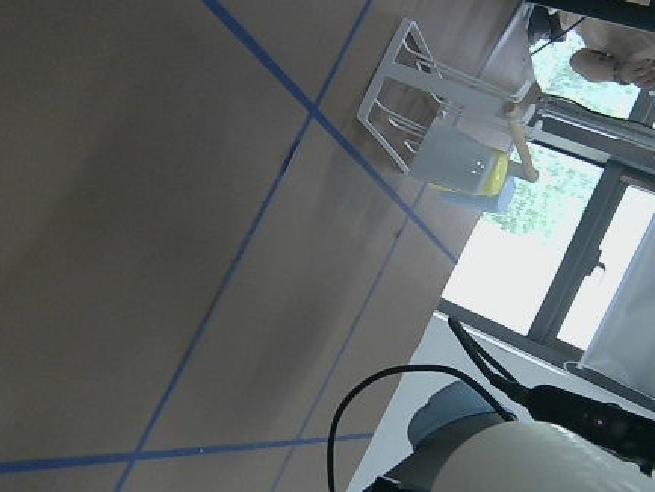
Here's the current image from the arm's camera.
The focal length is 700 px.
- Estimate the camera's range to point 280,87. Report lengths in centimeters.
- 67.7cm.
- Estimate the camera's range to point 224,473. Report lengths in centimeters.
- 90.3cm.
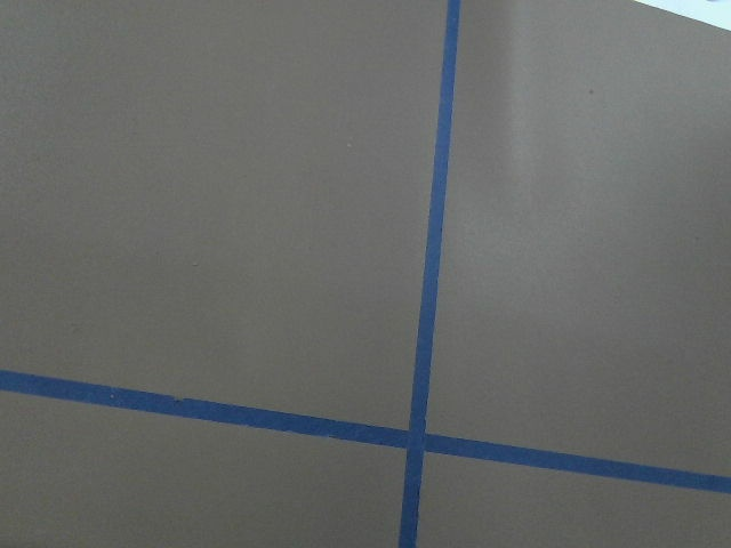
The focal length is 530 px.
- Estimate the camera's range to point 107,435. Report lengths in centimeters.
- 27.0cm.
- Estimate the camera's range to point 165,344. Report lengths in centimeters.
- 29.0cm.
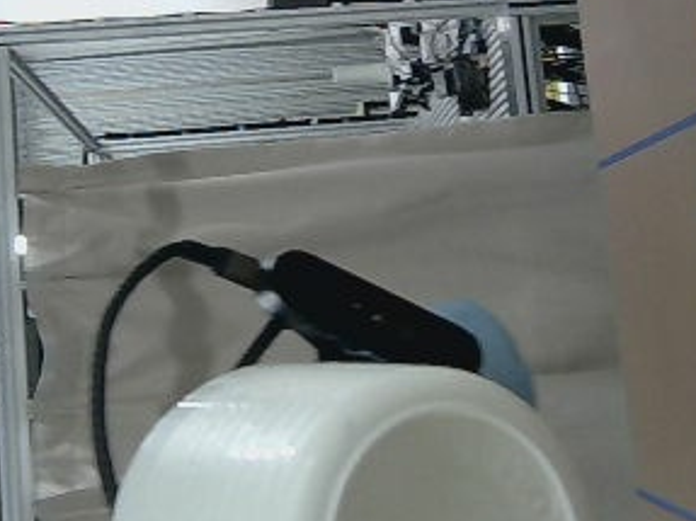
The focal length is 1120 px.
- Estimate the camera's range to point 537,173. Report lengths in centimeters.
- 196.8cm.
- Estimate the camera's range to point 418,192. Report lengths in centimeters.
- 195.5cm.
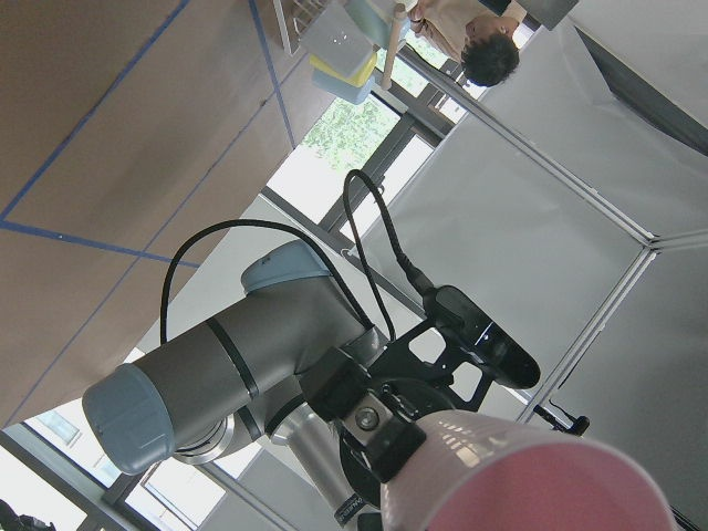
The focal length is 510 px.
- Estimate the camera's range to point 466,416. Report lengths in centimeters.
- 21.3cm.
- Estimate the camera's range to point 568,70. Report lengths in centimeters.
- 290.9cm.
